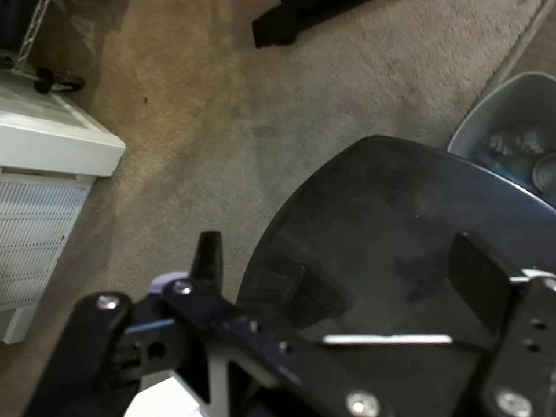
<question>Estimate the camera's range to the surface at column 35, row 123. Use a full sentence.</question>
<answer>From the lens, the surface at column 35, row 123 is about 1148 millimeters away.</answer>
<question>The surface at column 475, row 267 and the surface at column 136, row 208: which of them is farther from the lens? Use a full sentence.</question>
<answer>Measured from the camera, the farther of the surface at column 475, row 267 and the surface at column 136, row 208 is the surface at column 136, row 208.</answer>
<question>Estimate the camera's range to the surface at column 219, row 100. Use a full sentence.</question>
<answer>The distance between the camera and the surface at column 219, row 100 comes out to 1253 millimeters.</answer>
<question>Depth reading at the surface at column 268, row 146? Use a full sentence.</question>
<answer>From the viewpoint of this photo, the surface at column 268, row 146 is 1176 millimeters away.</answer>
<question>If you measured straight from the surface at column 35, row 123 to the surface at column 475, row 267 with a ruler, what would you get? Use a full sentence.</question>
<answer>The vector from the surface at column 35, row 123 to the surface at column 475, row 267 has a length of 1269 millimeters.</answer>
